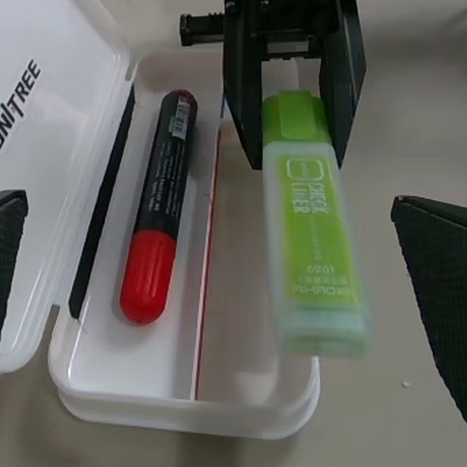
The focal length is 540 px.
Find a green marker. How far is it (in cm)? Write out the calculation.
Position in the image: (315, 236)
Edge pixels: (267, 229), (348, 219)
Size in the image = sqrt((348 - 267)**2 + (229 - 219)**2) = 82 px
Physical size ~ 2.4 cm
Distance from the camera = focal length * physical size / size in the image = 540 * 2.4 / 82 = 15.8 cm
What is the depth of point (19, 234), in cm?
10.0
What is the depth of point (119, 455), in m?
0.16
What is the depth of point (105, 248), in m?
0.22
